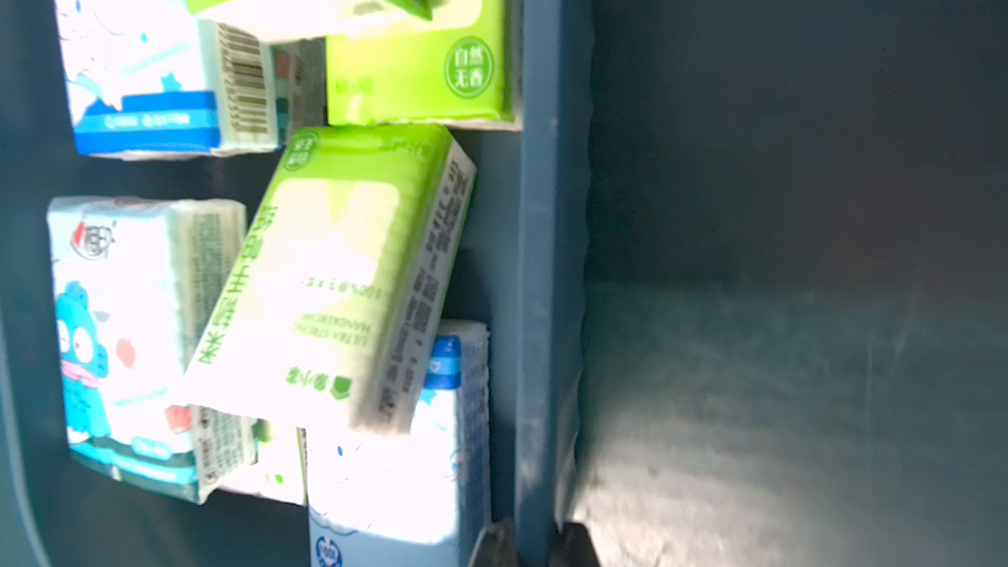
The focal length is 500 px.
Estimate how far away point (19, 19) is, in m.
0.13
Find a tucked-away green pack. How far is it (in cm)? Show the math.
Location: (314, 350)
Opposite edges: (292, 425), (367, 127)
Size in the image = sqrt((367 - 292)^2 + (425 - 127)^2) = 307 px
Physical size ≈ 6.3 cm
Distance from the camera = focal length * physical size / size in the image = 500 * 6.3 / 307 = 10.3 cm
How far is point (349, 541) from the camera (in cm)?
13.5
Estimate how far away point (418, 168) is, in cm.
11.1
